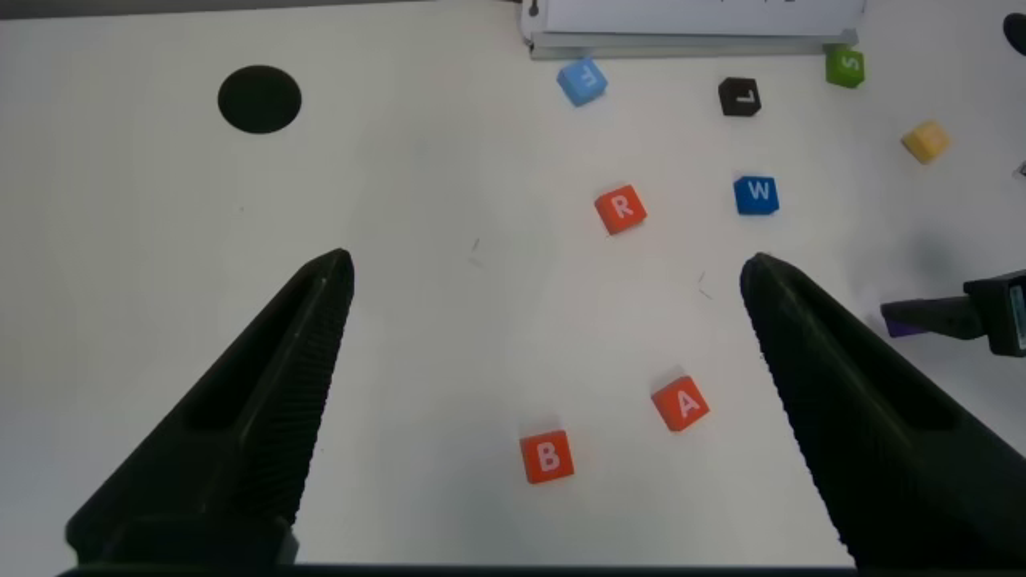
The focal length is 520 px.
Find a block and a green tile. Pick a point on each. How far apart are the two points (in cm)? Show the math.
Block: at (542, 447), depth ≈ 34.5 cm
Green tile: at (845, 61), depth ≈ 48.7 cm
Offset across the image ≈ 44.0 cm
Depth offset = 48.7 - 34.5 = 14.2 cm
Straight-line distance = √(offset across the image² + depth offset²) = √(44.0² + 14.2²) = 46.2 cm
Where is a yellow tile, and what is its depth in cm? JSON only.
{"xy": [927, 141], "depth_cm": 48.4}
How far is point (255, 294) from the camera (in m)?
0.35
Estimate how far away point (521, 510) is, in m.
0.35
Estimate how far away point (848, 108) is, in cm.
49.6
